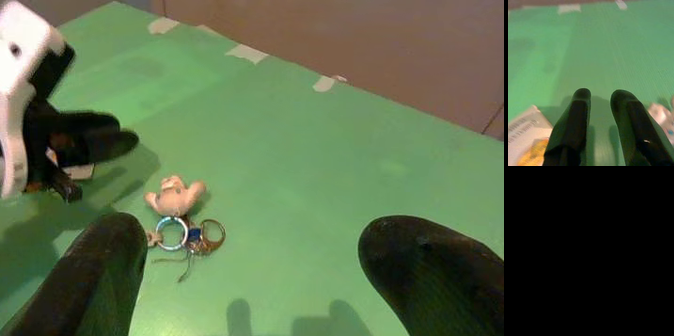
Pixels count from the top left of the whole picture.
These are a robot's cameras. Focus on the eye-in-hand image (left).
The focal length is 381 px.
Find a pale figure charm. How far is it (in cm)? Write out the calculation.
Position in the image: (173, 195)
Opposite edges: (163, 179), (190, 209)
Size in the image = √((190 − 163)² + (209 − 179)²) = 40 px
Real size ≈ 3.6 cm
Depth = focal length × real size ÷ size in the image = 381 × 3.6 ÷ 40 = 34.3 cm
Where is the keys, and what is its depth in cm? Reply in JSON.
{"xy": [184, 233], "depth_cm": 31.3}
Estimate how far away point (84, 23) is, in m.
0.548
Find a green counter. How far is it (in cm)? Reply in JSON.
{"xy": [327, 197], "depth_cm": 35.6}
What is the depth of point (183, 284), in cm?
29.3
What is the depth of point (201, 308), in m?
0.283
